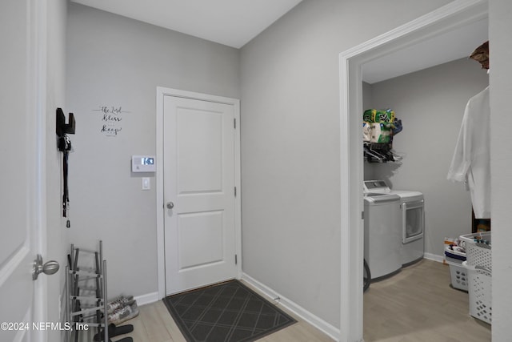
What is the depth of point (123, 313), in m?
2.14
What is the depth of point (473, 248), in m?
2.21
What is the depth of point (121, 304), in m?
2.23
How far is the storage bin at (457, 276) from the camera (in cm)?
272.1
